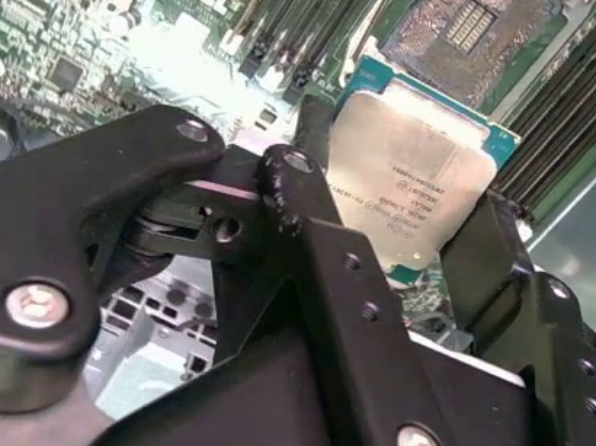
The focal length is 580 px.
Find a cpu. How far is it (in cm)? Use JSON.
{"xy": [406, 176], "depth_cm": 14.4}
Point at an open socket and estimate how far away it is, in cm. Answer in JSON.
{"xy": [478, 5], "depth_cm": 23.7}
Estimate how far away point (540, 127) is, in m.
0.262
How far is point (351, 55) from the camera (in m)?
0.246
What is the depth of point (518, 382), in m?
0.093
